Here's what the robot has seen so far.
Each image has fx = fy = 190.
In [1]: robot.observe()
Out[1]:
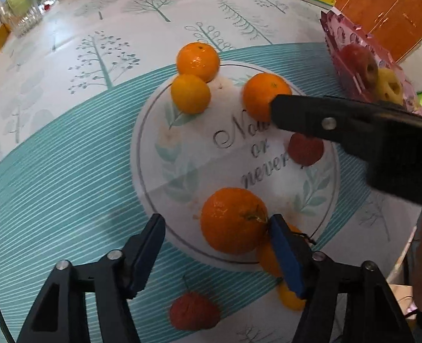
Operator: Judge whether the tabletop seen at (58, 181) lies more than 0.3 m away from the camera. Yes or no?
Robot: No
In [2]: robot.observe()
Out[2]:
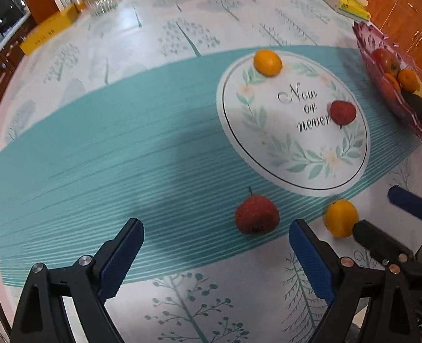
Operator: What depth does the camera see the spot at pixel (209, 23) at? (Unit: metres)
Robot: 0.247
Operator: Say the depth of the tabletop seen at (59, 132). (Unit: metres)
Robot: 0.188
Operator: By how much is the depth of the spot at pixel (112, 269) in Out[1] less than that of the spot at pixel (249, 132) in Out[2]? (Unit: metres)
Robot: 0.122
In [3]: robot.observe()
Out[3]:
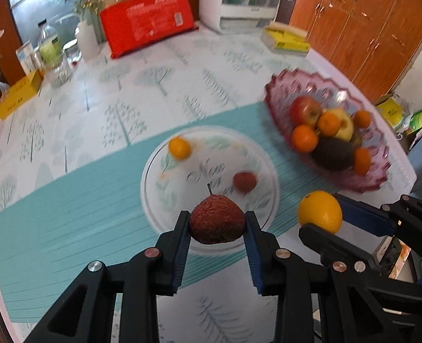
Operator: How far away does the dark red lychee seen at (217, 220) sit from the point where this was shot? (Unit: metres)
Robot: 0.102
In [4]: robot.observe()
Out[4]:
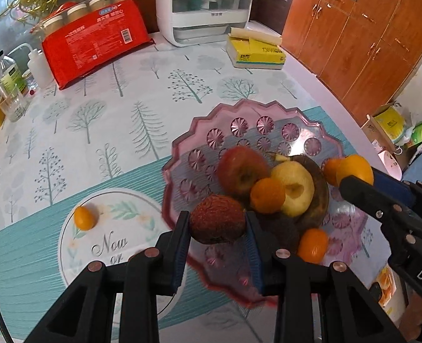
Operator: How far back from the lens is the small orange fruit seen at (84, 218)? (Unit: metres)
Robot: 0.216
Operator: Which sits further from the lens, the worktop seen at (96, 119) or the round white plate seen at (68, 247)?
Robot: worktop
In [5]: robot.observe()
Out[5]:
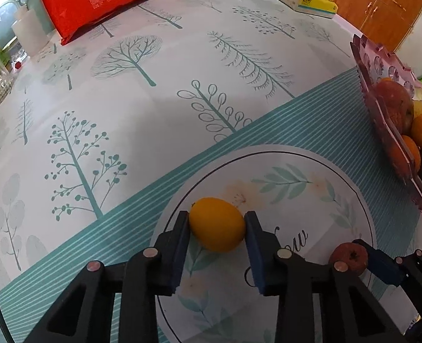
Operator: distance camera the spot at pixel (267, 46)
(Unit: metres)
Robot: 0.207
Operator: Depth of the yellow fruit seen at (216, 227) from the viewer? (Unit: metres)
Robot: 0.103
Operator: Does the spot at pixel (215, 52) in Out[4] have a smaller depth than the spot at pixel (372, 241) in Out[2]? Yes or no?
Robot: No
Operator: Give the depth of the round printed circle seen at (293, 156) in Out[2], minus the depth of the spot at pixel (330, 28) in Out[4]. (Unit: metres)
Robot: -0.960
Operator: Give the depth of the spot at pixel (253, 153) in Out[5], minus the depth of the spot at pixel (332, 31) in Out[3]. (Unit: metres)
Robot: -1.094
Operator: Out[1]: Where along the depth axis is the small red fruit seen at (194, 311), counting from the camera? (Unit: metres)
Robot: 0.099
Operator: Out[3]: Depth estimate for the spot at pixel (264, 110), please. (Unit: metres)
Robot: 0.354
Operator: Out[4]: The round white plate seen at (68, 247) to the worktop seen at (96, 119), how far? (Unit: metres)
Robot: 0.241
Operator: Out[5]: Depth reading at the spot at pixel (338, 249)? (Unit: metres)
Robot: 0.109
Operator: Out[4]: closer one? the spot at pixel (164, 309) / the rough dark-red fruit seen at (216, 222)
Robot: rough dark-red fruit seen at (216, 222)
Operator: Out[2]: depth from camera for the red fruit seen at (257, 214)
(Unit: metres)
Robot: 0.133
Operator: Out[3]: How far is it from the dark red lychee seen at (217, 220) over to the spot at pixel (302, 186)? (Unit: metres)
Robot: 0.234
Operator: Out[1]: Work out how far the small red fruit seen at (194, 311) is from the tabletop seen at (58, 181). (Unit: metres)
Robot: 0.150
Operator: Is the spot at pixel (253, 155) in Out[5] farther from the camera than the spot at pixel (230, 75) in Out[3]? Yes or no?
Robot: No
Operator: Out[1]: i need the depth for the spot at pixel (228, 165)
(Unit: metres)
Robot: 0.155
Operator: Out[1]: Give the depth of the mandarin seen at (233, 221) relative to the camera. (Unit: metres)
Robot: 0.098
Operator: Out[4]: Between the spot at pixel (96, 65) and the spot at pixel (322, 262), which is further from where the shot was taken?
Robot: spot at pixel (96, 65)
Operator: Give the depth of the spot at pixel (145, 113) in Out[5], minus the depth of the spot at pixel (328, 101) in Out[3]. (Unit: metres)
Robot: -0.186
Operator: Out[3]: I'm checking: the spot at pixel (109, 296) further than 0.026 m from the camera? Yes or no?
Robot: Yes
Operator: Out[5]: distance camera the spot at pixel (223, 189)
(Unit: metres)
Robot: 0.139
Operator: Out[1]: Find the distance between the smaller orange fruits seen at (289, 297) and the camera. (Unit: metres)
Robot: 0.112
